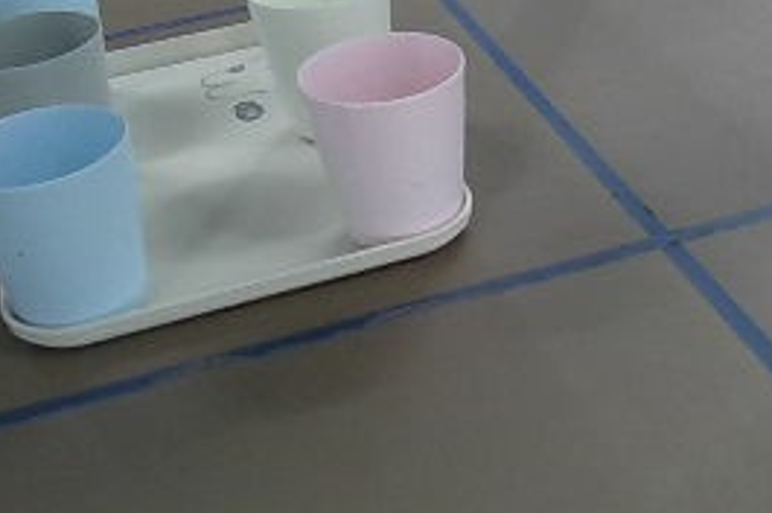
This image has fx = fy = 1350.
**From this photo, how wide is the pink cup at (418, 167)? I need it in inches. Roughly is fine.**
approx. 3 in

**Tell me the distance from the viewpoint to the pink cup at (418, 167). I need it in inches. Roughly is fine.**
approx. 24 in

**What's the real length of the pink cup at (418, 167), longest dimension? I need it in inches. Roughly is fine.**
approx. 4 in

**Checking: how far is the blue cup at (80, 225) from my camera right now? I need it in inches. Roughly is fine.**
approx. 22 in

